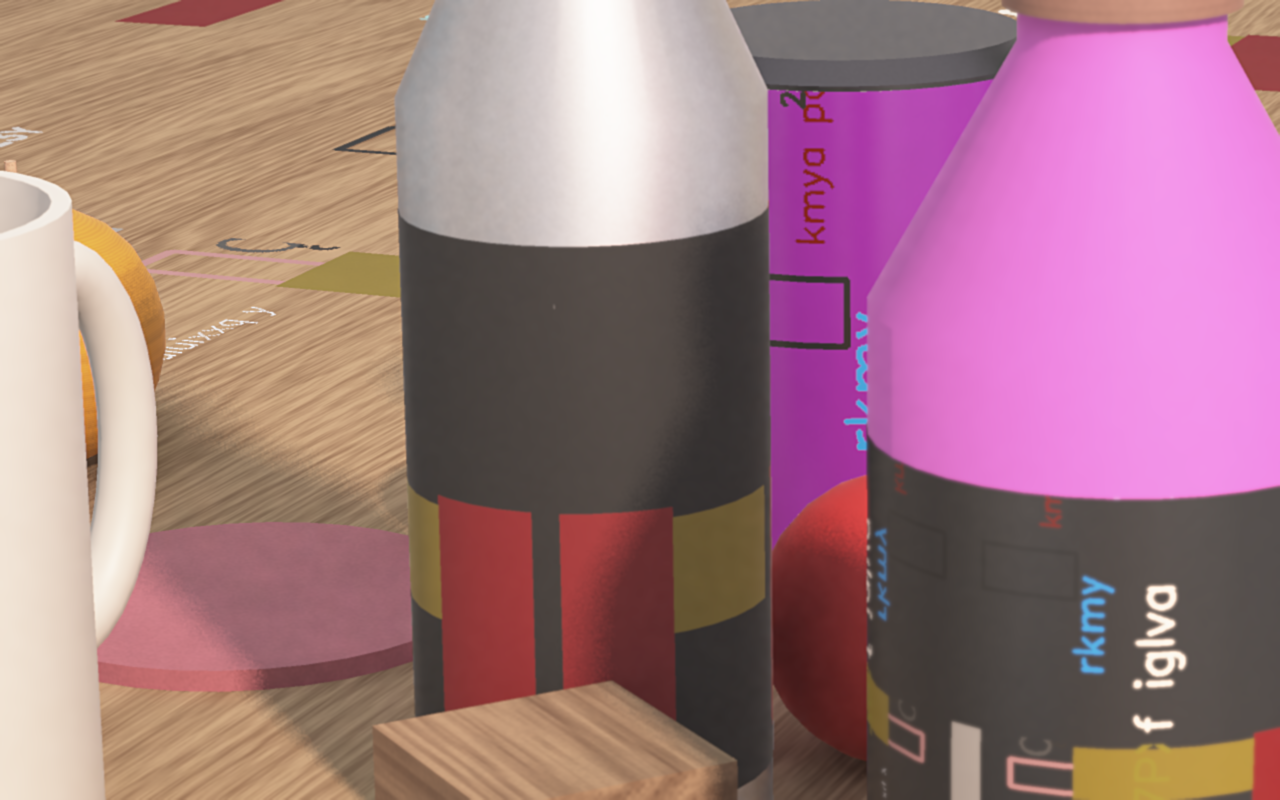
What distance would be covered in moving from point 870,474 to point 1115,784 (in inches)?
2.01

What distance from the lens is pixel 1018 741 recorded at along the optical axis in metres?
0.480

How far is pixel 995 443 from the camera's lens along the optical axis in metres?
0.472

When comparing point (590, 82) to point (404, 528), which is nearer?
point (590, 82)

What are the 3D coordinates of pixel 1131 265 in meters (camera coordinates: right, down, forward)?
(0.059, -0.016, 0.467)

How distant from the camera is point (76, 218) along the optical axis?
83.6 centimetres

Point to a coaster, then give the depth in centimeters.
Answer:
(262, 608), 74.0 centimeters

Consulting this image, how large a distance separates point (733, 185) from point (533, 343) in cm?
3.9

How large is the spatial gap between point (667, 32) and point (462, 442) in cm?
7.0

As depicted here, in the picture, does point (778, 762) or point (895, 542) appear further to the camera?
point (778, 762)

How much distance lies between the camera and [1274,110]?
3.978 feet

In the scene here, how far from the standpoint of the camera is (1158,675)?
47.4 centimetres

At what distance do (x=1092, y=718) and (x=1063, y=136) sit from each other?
0.071 meters

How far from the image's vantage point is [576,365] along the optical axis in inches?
22.99

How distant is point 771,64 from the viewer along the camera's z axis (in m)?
0.702

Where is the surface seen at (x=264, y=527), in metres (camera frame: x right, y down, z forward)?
(-0.076, 0.026, 0.790)

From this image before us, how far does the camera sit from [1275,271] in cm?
47.2

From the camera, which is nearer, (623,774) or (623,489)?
(623,774)
